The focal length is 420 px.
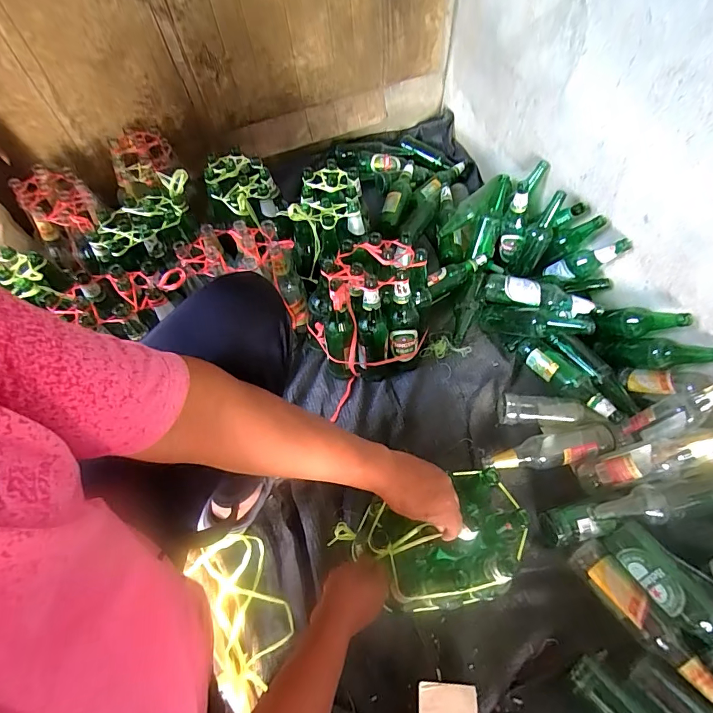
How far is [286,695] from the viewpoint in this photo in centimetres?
37.3

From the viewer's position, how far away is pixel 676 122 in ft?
2.436

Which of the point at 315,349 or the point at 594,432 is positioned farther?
the point at 315,349

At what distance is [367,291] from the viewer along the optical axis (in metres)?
0.802

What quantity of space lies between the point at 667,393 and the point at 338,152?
3.751 ft

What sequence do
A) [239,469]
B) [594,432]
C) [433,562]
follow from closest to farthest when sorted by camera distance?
1. [239,469]
2. [433,562]
3. [594,432]

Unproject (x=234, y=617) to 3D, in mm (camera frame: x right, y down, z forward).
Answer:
(-205, 440, 701)

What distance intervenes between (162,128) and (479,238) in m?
0.952

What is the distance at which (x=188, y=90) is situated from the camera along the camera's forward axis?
3.823 ft

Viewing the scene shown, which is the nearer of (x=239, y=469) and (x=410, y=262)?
(x=239, y=469)

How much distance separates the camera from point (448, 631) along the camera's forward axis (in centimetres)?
71.0

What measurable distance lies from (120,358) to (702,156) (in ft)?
3.088

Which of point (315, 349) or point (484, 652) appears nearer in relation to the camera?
point (484, 652)

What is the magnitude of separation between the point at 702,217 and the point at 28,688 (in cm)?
103.2

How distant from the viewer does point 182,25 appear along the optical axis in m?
1.059

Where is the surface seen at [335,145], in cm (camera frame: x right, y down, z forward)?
(-7.0, -70.5, 138.8)

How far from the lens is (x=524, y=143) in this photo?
1.112m

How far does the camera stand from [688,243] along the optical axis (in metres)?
0.781

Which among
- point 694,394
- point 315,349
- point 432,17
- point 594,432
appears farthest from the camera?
point 432,17

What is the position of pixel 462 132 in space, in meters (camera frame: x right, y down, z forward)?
(0.354, -0.746, 1.380)

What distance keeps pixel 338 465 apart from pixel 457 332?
0.616 m

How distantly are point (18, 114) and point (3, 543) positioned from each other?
1.274 metres

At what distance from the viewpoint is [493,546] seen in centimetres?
65.3
